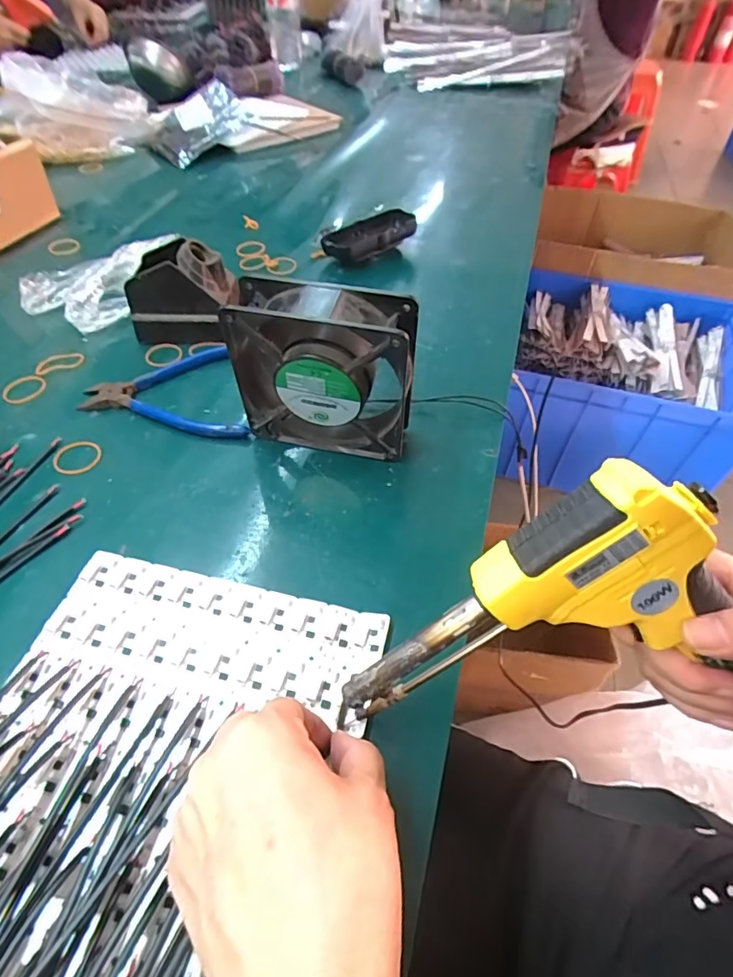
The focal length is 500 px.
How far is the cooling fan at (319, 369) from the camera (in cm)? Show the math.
Opposite edges: (223, 340), (416, 340)
Real span ≈ 13.4 cm
Span in pixels = 416 - 223 = 193 px
Distance = focal length * real span / span in pixels = 500 * 13.4 / 193 = 34.7 cm
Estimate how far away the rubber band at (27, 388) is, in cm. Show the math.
Opposite edges: (2, 400), (45, 380)
Real span ≈ 4.1 cm
Span in pixels = sqrt((45 - 2)^2 + (400 - 380)^2) = 47 px
Distance = focal length * real span / span in pixels = 500 * 4.1 / 47 = 43.6 cm
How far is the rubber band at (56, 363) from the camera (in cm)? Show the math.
Opposite edges: (35, 369), (85, 356)
Real span ≈ 4.7 cm
Span in pixels = sqrt((85 - 35)^2 + (369 - 356)^2) = 52 px
Distance = focal length * real span / span in pixels = 500 * 4.7 / 52 = 45.2 cm
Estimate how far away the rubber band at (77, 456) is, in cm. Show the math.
Opposite edges: (53, 459), (101, 459)
Real span ≈ 3.7 cm
Span in pixels = 101 - 53 = 48 px
Distance = focal length * real span / span in pixels = 500 * 3.7 / 48 = 38.5 cm
